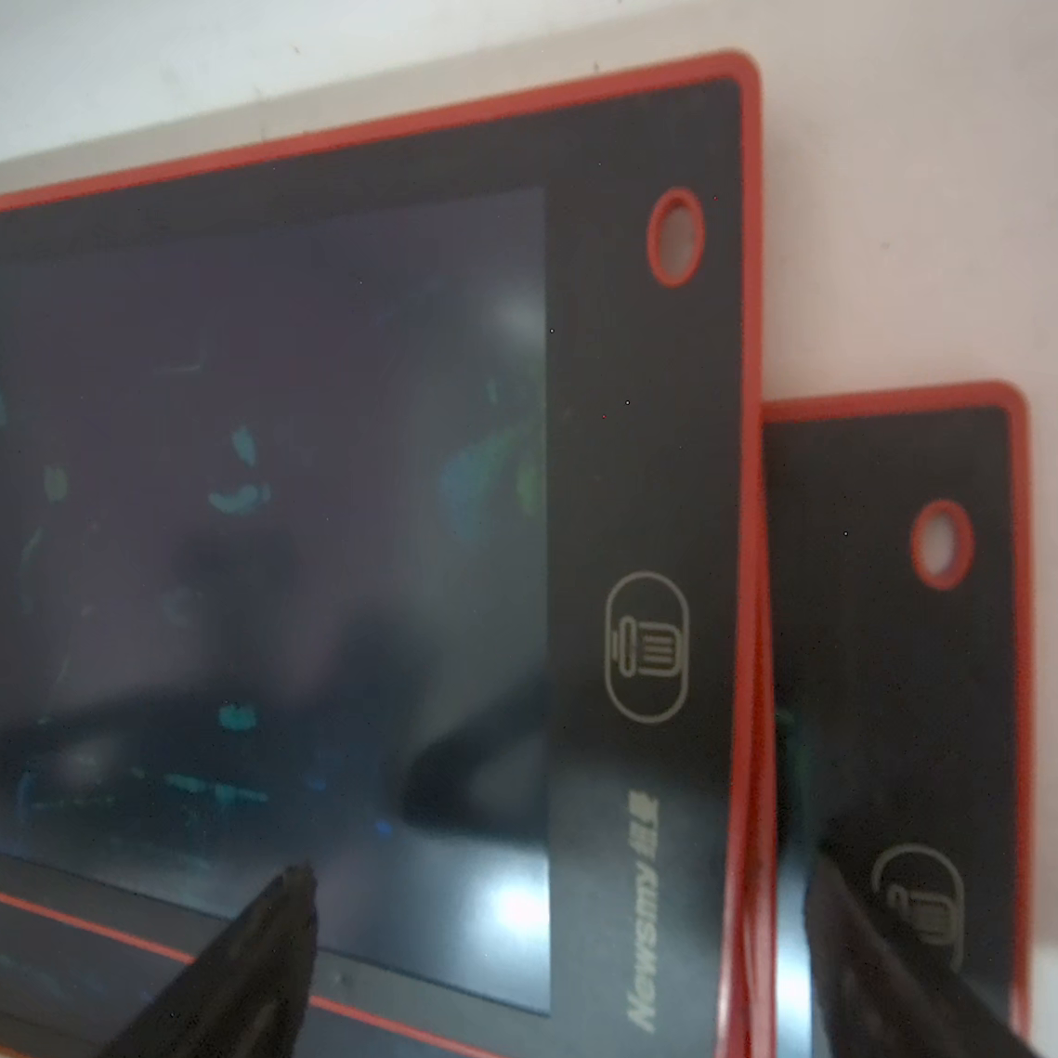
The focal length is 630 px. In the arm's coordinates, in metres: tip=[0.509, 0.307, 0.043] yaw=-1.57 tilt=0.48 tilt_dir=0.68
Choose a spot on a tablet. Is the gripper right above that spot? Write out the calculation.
Tablet: at (900, 536)
Where the gripper would land: (566, 893)
Error right in the image ≈ 0.045 m
Error up in the image ≈ 0.053 m
Image right, in the arm's axes = (cos(yaw), sin(yaw)) = (cos(-1.57), sin(-1.57)) = (0.001, -1.000)
Image up, in the arm's axes = (-sin(yaw), cos(yaw)) = (1.000, 0.001)
Move = error right × image right + error up × image up = 0.045 × (0.001, -1.000) + 0.053 × (1.000, 0.001) = (0.053, -0.045) m
New position = tip + move = (0.509, 0.307) + (0.053, -0.045) = (0.562, 0.262) m
Length of the move = √(0.053² + (-0.045)²) = 0.070 m
Lined up (within 0.02 m)? 0.070 ≥ 0.02, so no
